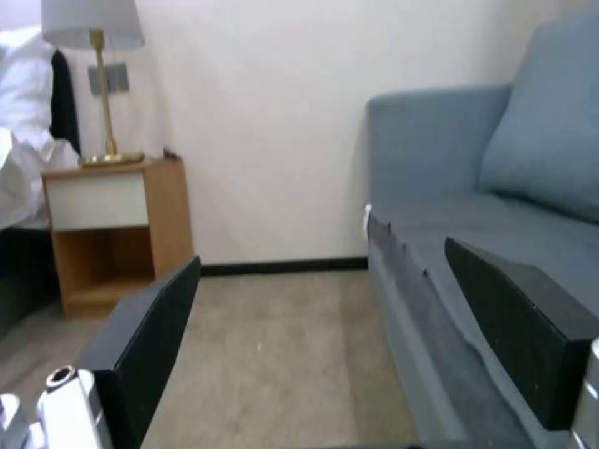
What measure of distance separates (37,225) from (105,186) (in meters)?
0.276

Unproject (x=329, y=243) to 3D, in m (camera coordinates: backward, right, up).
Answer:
(-1.426, 0.140, -0.078)

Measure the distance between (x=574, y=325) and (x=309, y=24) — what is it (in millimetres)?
1355

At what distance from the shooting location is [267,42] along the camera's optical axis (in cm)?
129.5

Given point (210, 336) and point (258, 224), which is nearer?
point (210, 336)

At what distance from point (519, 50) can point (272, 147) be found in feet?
3.479

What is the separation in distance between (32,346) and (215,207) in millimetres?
746

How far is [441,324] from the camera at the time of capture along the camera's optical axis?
0.403 metres

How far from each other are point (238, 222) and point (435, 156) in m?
0.861

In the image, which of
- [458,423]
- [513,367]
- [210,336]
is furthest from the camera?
[210,336]

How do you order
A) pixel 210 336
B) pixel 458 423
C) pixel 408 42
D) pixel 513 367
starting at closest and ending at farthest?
pixel 513 367 → pixel 458 423 → pixel 210 336 → pixel 408 42

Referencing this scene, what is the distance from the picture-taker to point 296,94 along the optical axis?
4.341 ft

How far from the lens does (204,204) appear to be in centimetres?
142.9

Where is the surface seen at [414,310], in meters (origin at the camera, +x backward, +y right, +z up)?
(-0.510, 0.191, -0.111)

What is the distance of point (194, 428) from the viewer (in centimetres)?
70.9

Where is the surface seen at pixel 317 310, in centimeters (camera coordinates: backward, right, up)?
(-114.1, 6.8, -24.9)

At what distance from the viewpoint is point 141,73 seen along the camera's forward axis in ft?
4.427

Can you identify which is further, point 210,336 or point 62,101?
point 62,101

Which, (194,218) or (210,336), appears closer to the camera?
(210,336)

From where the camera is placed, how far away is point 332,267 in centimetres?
144.5

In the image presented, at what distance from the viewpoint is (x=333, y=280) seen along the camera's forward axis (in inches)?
53.42

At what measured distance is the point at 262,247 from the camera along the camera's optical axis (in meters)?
1.446

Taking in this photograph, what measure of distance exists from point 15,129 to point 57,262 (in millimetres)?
409
